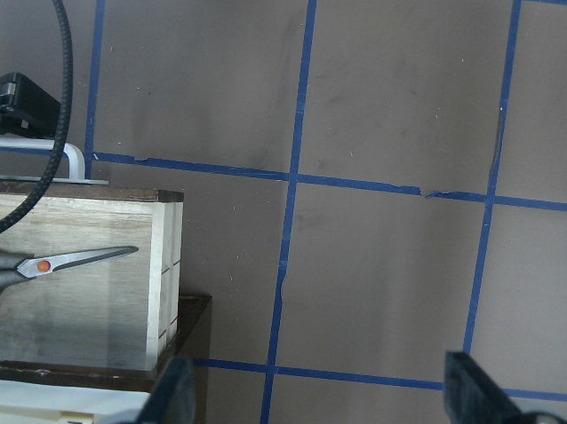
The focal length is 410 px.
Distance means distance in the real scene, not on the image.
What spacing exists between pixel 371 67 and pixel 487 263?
0.28 metres

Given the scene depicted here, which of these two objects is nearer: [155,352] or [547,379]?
[155,352]

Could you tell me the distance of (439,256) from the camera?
499mm

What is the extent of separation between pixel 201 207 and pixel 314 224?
13.7 centimetres

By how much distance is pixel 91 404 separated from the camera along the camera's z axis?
0.28 metres

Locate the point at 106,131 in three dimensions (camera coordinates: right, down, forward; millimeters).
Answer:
(-209, -95, 486)

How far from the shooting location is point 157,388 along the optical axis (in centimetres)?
12.2

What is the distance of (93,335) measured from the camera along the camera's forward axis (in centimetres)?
37.4

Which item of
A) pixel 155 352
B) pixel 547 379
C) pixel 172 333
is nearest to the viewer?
pixel 155 352

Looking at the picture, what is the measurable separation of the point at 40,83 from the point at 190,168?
0.656ft

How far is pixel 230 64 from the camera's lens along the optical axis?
48.0cm

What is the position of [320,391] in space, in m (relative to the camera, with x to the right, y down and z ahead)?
(0.046, 0.224, 0.512)

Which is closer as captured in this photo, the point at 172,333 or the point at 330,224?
the point at 172,333

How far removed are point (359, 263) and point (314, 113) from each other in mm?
188

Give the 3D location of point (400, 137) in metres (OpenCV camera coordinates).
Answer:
(0.138, -0.089, 0.488)

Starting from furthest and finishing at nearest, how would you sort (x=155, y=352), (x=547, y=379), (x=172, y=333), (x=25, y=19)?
(x=547, y=379)
(x=25, y=19)
(x=172, y=333)
(x=155, y=352)

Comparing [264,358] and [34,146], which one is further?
[264,358]

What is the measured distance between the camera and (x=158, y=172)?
1.608 ft

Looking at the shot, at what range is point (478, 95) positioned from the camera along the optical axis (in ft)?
1.59

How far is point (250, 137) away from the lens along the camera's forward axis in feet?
1.60

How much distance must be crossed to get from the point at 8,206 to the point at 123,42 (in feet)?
0.80

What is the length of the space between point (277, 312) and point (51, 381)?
0.876ft

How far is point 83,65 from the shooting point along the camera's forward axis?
479 mm
